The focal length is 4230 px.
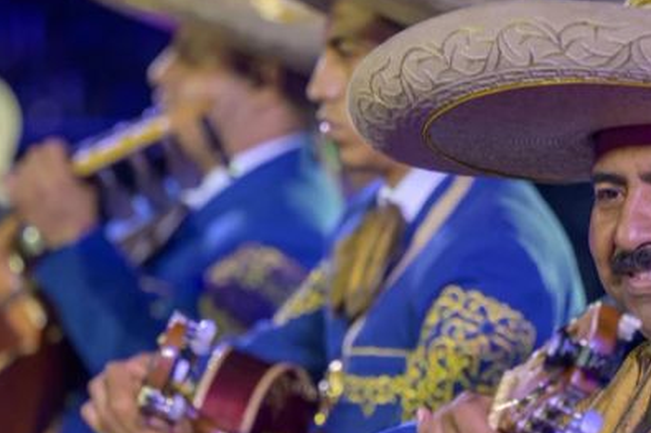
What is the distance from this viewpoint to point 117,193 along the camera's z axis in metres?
6.95

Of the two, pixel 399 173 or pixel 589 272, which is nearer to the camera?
pixel 399 173

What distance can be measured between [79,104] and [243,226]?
9.60m

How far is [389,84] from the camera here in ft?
13.1

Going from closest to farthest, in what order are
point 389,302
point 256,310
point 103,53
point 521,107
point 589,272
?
point 521,107 → point 389,302 → point 256,310 → point 589,272 → point 103,53

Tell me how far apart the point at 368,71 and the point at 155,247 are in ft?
10.7

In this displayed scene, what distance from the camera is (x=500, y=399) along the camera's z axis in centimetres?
329

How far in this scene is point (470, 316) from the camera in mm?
5162

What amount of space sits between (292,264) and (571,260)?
1358mm

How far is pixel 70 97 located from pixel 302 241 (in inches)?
379

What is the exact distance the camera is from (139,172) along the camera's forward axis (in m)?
6.94

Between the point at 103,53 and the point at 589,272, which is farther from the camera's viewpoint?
the point at 103,53

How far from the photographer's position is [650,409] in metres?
3.78

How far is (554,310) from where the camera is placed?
5276 millimetres

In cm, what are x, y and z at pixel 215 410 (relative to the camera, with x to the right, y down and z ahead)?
(-14, 25, 551)

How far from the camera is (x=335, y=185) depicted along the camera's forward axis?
298 inches

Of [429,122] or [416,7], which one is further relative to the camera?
[416,7]

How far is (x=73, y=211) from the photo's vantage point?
6791mm

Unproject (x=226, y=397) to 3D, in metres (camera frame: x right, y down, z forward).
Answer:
(-0.13, 0.24, 5.53)

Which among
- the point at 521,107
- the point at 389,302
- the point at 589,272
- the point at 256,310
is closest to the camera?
the point at 521,107

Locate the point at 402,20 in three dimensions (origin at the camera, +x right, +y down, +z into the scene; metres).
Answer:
(0.10, -0.26, 5.68)

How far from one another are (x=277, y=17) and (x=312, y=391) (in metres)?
1.74

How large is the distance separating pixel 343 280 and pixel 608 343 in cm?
274
